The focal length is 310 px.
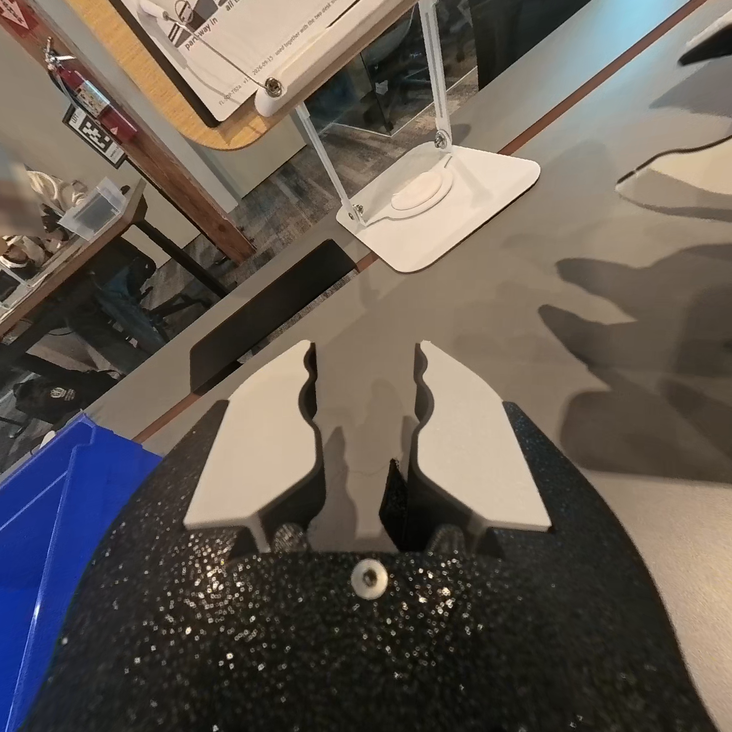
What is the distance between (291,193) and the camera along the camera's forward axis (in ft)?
8.73

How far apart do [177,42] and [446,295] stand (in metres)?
0.27

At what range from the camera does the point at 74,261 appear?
4.005 feet

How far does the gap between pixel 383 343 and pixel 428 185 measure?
21.2 centimetres

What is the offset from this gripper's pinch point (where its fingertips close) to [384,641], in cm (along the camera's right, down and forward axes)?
(0.2, 4.8, -10.1)

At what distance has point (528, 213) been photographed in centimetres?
27.2

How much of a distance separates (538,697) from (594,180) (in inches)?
13.31

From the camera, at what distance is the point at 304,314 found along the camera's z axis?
358 millimetres

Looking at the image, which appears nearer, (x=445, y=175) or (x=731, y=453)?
(x=731, y=453)

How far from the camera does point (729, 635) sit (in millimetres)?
113

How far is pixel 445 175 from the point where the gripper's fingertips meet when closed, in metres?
0.31

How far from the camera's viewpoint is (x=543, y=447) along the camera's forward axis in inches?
3.08

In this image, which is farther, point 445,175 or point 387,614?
point 445,175

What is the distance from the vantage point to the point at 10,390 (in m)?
3.50

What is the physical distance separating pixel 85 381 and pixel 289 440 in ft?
8.34

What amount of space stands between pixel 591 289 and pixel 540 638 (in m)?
0.23

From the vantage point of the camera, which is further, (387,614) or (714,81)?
(714,81)

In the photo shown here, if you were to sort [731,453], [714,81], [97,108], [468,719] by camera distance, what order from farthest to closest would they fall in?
1. [97,108]
2. [714,81]
3. [731,453]
4. [468,719]

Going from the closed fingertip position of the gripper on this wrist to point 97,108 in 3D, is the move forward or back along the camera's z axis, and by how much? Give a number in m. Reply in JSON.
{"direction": "forward", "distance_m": 1.371}

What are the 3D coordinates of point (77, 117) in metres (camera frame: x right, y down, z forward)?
(-1.706, -1.469, 1.816)

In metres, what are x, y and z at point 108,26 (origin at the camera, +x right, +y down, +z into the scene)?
(-0.172, -0.226, 0.205)

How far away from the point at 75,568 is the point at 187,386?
0.820 ft

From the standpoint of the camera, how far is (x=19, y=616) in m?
0.28

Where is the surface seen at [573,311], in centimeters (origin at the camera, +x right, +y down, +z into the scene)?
(14.0, -3.6, 20.6)

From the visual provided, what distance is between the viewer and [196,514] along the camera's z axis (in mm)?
63

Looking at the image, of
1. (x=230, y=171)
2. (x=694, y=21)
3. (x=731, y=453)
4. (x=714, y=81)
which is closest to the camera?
(x=731, y=453)

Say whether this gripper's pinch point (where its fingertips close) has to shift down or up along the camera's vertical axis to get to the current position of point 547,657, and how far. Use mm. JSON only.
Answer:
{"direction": "down", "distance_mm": 49}
